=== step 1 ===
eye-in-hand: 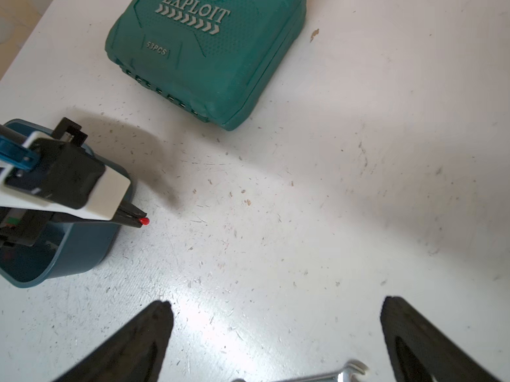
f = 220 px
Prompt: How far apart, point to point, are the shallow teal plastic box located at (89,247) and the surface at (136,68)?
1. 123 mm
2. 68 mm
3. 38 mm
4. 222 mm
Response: 4

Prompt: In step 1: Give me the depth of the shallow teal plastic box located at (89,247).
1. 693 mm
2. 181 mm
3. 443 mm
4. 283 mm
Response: 4

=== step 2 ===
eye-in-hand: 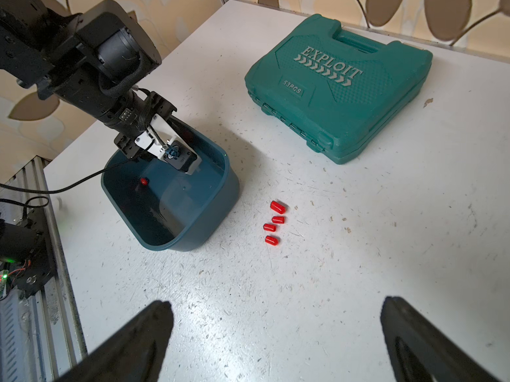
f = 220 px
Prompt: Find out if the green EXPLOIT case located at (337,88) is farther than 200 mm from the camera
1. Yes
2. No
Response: 1

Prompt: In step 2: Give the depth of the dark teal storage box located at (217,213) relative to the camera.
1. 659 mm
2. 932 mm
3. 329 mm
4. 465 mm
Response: 3

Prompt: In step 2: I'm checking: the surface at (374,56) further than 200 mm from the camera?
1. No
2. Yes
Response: 2

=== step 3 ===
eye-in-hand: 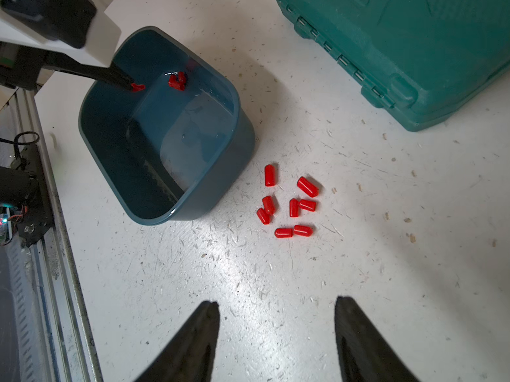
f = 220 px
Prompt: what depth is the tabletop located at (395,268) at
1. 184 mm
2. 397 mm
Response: 1

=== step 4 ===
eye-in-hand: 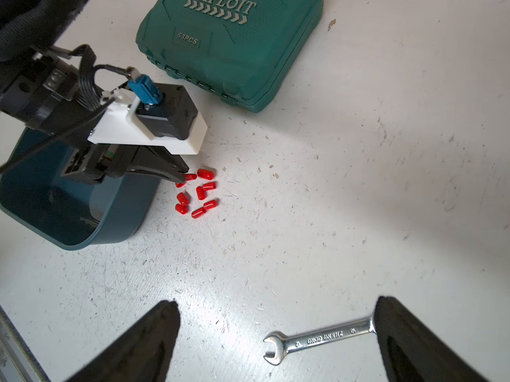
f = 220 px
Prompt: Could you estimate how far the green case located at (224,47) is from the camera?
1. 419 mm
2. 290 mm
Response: 2

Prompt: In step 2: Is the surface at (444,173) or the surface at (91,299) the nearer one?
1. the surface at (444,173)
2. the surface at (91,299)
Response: 1

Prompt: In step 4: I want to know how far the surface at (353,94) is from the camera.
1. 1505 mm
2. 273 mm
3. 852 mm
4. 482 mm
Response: 2

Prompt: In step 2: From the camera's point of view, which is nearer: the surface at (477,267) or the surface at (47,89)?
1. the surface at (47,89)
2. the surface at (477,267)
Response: 2

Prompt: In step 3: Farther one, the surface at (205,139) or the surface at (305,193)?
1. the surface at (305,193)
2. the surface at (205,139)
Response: 2

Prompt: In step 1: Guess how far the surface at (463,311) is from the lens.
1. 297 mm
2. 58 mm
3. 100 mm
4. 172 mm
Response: 4

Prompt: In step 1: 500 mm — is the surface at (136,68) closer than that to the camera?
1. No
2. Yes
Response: 2

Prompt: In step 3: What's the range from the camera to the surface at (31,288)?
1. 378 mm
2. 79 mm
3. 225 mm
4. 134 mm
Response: 1

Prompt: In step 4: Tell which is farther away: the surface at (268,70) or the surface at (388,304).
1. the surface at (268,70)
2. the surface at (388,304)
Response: 1

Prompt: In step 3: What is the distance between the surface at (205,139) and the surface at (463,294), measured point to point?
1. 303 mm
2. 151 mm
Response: 1

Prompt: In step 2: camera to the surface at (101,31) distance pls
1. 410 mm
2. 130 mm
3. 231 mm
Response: 3

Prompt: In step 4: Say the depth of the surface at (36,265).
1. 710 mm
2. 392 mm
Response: 2

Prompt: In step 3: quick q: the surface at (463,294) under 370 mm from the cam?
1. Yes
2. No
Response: 1

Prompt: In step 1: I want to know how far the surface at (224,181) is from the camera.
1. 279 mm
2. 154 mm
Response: 1

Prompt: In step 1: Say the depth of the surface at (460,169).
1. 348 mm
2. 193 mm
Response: 2

